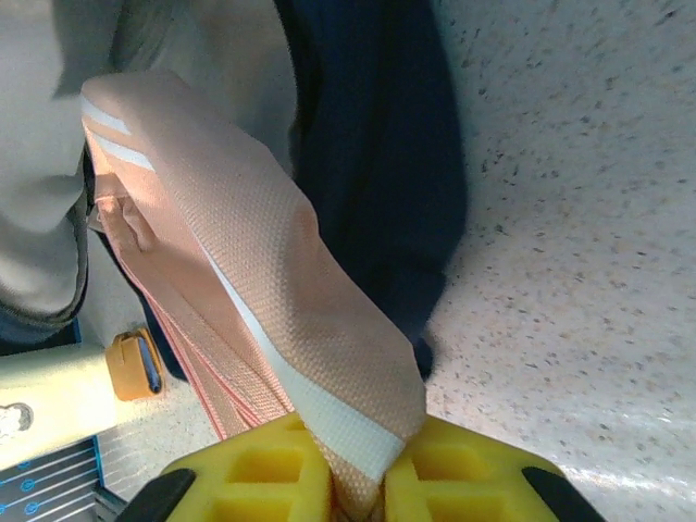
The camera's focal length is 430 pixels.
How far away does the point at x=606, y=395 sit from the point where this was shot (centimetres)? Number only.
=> 18.4
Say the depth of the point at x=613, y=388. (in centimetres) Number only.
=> 18.1
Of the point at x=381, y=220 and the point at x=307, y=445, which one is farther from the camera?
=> point at x=381, y=220
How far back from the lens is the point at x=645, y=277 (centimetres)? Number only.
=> 17.0
